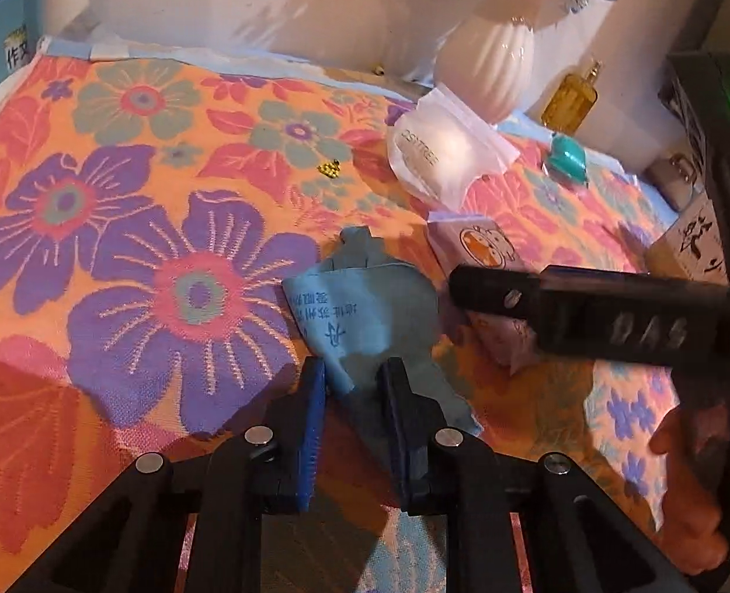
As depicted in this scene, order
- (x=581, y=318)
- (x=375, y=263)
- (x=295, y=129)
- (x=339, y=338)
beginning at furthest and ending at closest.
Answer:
(x=295, y=129) → (x=375, y=263) → (x=339, y=338) → (x=581, y=318)

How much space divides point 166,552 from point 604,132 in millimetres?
716

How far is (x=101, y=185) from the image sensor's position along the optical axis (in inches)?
5.53

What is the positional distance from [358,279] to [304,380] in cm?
5.0

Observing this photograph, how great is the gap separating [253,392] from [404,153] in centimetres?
14.9

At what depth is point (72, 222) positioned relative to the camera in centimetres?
12.4

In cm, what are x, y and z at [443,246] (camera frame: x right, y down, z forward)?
(3.9, -2.4, 17.3)

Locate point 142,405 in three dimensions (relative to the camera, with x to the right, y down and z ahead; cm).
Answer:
(-7.4, 3.8, 10.0)

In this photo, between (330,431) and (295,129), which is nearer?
(330,431)

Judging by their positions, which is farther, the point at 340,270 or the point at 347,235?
the point at 347,235

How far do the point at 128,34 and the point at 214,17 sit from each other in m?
0.10

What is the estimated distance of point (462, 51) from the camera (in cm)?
25.4

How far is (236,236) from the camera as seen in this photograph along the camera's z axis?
15.1 centimetres

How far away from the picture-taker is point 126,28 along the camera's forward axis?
226mm

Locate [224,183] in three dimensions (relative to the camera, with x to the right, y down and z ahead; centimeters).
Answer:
(-7.1, -5.7, 16.6)

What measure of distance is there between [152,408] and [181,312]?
0.04m

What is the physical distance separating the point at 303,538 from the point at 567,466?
80 millimetres

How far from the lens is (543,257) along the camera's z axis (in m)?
0.22

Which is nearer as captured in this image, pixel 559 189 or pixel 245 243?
pixel 245 243

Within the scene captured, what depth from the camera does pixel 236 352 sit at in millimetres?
123

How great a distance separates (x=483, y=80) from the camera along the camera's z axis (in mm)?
260

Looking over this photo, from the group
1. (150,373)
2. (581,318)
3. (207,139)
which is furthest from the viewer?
(207,139)

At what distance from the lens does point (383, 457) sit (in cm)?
11.4
